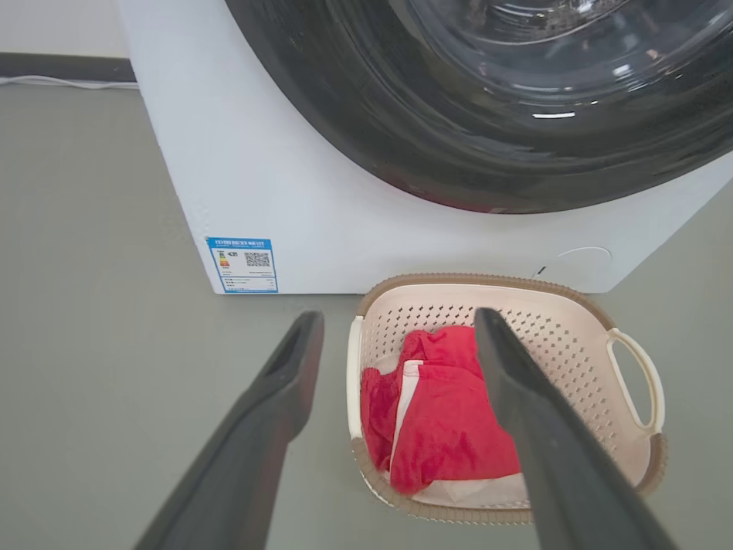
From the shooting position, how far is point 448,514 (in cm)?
29.8

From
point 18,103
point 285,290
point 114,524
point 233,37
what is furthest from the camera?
point 18,103

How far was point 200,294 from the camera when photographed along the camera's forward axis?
52.6cm

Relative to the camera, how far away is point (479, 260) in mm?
478

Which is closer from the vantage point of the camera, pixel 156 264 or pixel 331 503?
pixel 331 503

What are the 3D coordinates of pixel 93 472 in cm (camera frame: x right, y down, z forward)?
(-27.4, 19.8, 40.1)

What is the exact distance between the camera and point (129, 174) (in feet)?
2.120

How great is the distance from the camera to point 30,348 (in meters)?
0.472

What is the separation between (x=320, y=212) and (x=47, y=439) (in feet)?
1.219

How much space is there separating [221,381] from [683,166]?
1.724 feet

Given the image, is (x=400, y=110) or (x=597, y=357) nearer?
(x=400, y=110)

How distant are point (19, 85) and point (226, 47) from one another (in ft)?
2.667

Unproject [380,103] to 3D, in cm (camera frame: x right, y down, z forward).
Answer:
(1.0, -12.7, 27.6)

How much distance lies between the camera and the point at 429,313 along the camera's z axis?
16.54 inches

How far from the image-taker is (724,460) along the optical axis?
1.461 feet

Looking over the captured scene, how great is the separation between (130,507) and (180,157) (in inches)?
13.22

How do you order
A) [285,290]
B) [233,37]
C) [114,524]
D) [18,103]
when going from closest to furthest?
1. [233,37]
2. [114,524]
3. [285,290]
4. [18,103]

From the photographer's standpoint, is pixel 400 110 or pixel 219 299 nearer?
pixel 400 110

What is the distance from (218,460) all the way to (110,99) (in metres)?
0.923

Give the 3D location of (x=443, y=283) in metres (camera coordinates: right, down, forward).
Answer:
(0.083, 0.010, 0.402)

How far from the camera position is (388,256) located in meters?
0.460

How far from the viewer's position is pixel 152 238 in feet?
1.883

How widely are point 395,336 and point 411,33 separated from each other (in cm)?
29.8
